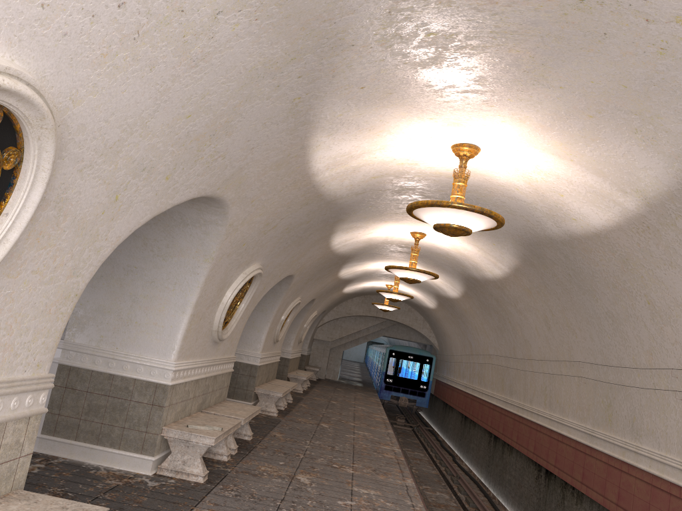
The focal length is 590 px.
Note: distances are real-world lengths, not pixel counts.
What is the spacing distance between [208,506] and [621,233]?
16.5 feet

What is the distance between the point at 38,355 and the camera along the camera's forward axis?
3.71m

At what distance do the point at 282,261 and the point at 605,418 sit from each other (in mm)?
5275

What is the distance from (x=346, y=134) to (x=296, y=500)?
13.1 ft

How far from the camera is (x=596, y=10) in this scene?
3.52 meters

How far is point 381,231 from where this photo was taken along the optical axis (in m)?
10.9

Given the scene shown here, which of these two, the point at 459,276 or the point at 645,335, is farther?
the point at 459,276

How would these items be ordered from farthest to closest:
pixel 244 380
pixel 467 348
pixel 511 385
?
1. pixel 467 348
2. pixel 511 385
3. pixel 244 380

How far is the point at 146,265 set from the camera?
655cm

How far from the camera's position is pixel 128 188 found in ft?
12.6

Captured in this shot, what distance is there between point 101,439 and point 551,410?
758cm

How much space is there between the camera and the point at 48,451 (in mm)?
6478

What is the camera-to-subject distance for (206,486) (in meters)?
6.40

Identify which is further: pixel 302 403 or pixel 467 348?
pixel 467 348

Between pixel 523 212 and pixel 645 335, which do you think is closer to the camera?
pixel 645 335

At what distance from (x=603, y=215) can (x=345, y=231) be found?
15.8ft

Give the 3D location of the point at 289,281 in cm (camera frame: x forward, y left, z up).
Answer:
(1184, 103, -53)

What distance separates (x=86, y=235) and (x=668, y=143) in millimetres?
4236

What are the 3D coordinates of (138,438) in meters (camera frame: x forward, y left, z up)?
(6.47, 2.22, -2.00)

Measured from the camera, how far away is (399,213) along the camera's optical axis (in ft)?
31.1

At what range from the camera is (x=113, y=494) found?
5.56m

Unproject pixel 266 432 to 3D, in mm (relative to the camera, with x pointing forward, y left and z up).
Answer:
(10364, 1315, -3103)

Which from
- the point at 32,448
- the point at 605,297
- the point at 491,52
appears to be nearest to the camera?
the point at 32,448
